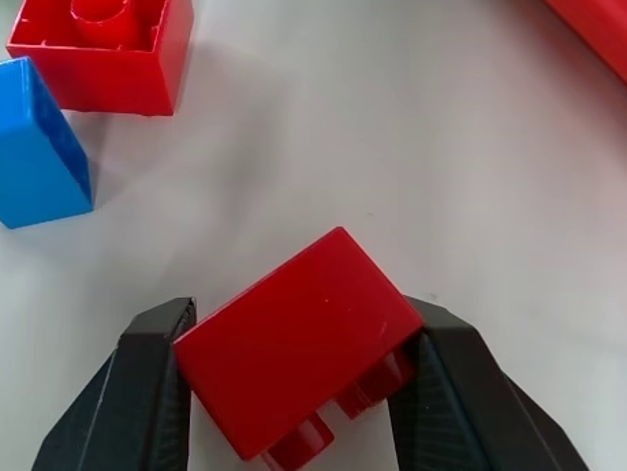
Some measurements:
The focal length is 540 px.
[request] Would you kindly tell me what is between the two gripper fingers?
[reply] A red toy block is held between the two black gripper fingers.
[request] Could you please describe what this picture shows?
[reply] A gripper with black fingers holds a red toy block above a pale surface, with a blue block and another red block at the upper left and part of something red at the top right.
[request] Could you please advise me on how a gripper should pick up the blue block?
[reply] Close the fingers gently on two opposite sides of it, taking care not to knock anything close by.
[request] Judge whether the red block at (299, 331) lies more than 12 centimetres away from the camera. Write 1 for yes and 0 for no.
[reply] 0
